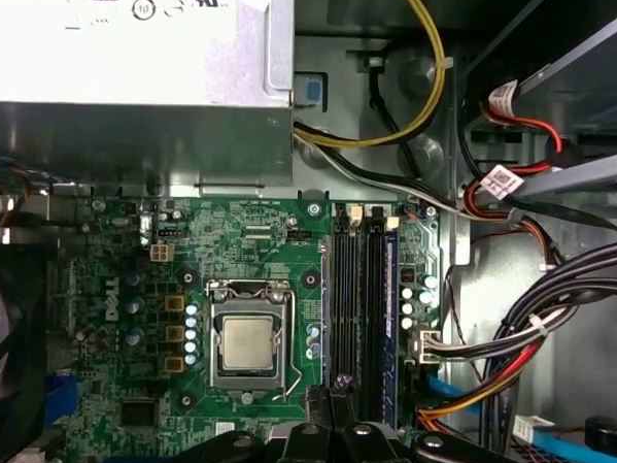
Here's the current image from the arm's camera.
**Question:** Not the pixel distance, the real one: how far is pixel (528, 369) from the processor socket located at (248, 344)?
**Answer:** about 19.0 cm

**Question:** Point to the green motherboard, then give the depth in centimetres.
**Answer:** (131, 247), 24.9 cm

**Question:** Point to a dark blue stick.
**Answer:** (389, 299)

